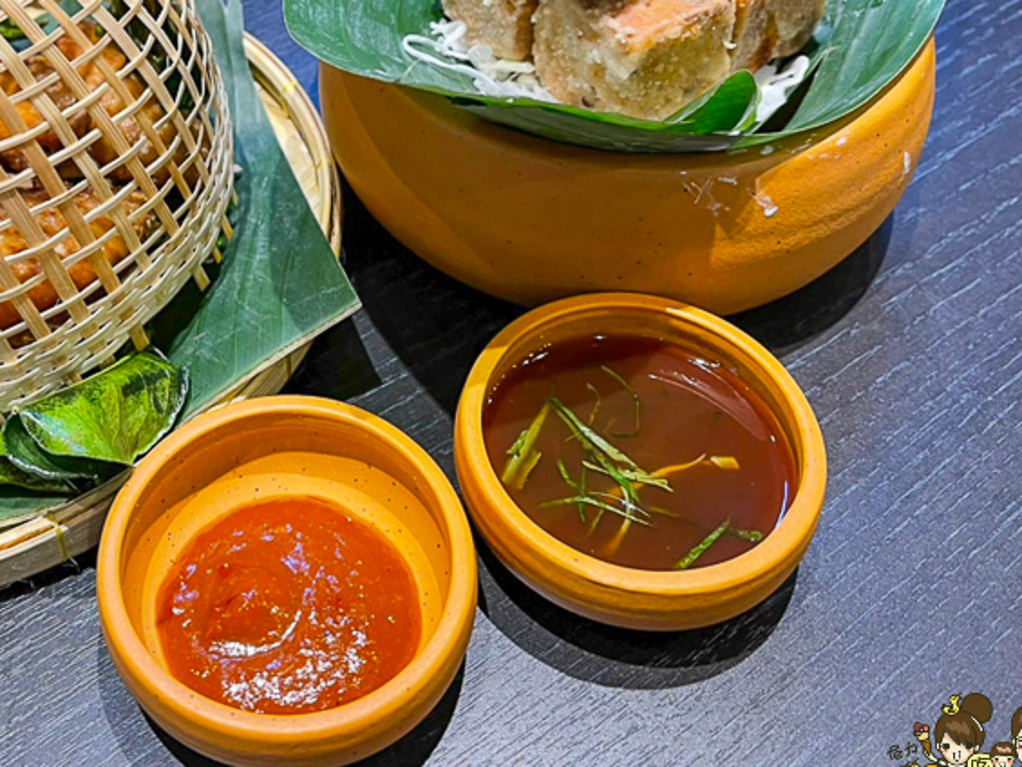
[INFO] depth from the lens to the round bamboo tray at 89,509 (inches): 16
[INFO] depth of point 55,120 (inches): 16
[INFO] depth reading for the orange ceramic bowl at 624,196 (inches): 17
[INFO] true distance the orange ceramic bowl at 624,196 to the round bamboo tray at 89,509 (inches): 6
